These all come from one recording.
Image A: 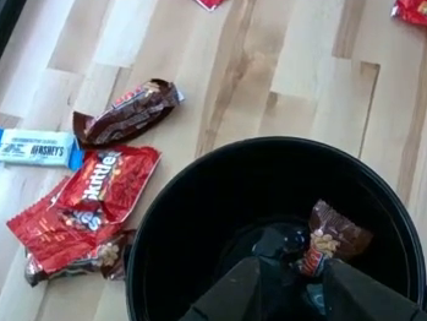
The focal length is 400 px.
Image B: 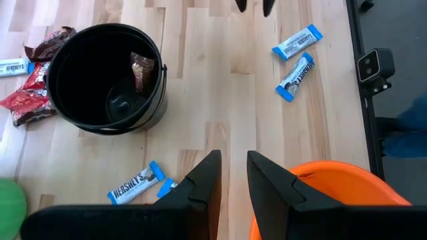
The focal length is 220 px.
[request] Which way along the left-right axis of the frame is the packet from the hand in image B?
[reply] Right
